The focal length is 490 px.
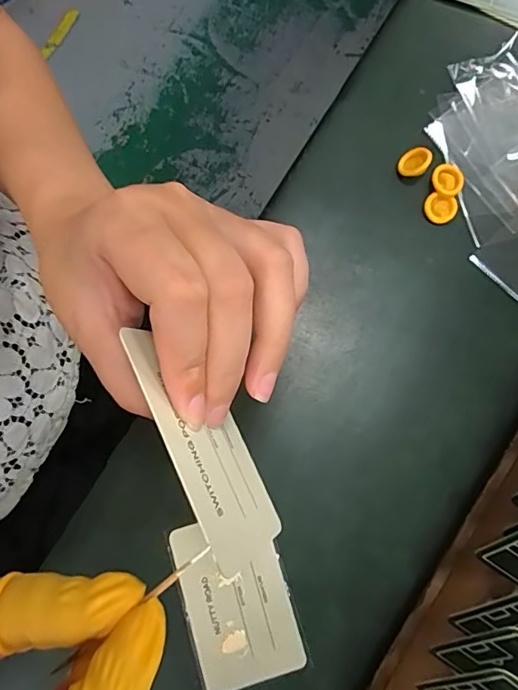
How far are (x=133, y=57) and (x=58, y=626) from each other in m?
1.374

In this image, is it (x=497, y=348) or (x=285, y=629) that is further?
(x=497, y=348)

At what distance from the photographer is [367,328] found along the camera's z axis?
295 mm

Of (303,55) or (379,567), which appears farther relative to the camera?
(303,55)

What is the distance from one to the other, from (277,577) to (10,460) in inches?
8.76

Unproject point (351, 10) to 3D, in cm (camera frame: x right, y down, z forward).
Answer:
(23.6, -85.5, 124.7)

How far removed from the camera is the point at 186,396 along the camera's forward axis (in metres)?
0.160

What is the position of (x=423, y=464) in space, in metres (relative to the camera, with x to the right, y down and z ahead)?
(0.094, 0.068, 0.279)

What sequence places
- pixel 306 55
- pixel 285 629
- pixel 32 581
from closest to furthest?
pixel 32 581 → pixel 285 629 → pixel 306 55

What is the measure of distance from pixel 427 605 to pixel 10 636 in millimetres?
193

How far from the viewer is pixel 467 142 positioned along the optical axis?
12.47 inches

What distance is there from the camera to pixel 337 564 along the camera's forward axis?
265 mm

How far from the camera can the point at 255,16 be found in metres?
1.247

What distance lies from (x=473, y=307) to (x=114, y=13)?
136.7 centimetres

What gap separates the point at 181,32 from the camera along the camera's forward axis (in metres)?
1.223

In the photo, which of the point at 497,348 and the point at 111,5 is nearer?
the point at 497,348

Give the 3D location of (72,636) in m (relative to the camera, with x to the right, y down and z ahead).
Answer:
(-0.051, 0.080, 0.133)

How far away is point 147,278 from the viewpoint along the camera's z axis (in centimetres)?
14.7

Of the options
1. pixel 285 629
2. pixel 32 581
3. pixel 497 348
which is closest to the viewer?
pixel 32 581

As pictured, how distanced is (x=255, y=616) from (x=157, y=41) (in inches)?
52.95

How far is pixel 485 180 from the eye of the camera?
312 millimetres

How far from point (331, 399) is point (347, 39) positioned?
1.228 meters

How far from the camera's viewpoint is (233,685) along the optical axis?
0.253m
